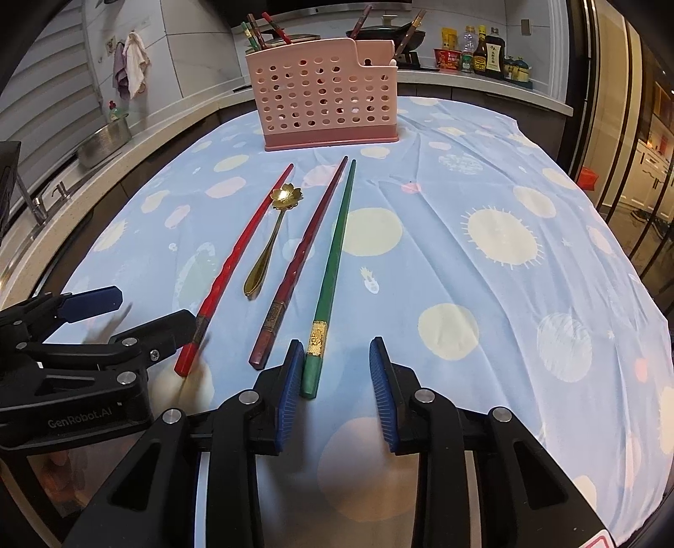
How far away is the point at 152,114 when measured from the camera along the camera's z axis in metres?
0.679

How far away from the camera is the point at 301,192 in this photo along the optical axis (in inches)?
9.04

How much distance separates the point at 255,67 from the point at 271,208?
0.208 m

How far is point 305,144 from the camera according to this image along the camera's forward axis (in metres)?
0.310

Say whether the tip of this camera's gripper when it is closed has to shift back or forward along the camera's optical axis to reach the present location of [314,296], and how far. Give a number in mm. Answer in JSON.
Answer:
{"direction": "forward", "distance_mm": 24}

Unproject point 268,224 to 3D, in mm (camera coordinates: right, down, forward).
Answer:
(-58, -48, 205)

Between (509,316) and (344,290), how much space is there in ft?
0.330

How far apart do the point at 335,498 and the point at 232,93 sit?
3.539ft

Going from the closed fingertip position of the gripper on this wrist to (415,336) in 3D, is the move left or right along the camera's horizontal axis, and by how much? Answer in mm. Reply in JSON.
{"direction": "right", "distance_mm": 38}

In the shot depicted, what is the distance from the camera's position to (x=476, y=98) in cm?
61.7

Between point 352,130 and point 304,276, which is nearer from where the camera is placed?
point 304,276

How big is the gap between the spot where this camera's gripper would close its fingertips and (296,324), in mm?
31

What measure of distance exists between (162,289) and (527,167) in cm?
41.7

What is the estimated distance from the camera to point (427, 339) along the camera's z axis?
0.128 metres

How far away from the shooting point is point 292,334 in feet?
0.452

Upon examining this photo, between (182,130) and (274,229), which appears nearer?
(274,229)

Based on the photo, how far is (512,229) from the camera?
17.5cm

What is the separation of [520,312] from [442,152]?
227mm

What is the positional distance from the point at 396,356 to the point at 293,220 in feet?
0.442

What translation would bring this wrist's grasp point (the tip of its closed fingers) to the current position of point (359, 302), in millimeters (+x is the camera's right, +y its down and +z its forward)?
(11, -26, 18)

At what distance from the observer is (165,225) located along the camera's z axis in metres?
0.233

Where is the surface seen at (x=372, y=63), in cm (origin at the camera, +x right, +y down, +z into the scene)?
(4.6, -30.1, 26.2)

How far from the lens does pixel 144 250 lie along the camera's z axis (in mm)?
211

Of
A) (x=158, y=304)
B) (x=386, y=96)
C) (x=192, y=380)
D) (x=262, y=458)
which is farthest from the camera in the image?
(x=386, y=96)

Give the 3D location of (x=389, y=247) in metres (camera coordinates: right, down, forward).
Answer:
(0.034, -0.024, 0.173)

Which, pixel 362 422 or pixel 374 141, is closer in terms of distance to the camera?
pixel 362 422

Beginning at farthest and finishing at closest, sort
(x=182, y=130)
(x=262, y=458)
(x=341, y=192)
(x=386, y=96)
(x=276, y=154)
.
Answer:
(x=182, y=130), (x=276, y=154), (x=386, y=96), (x=341, y=192), (x=262, y=458)
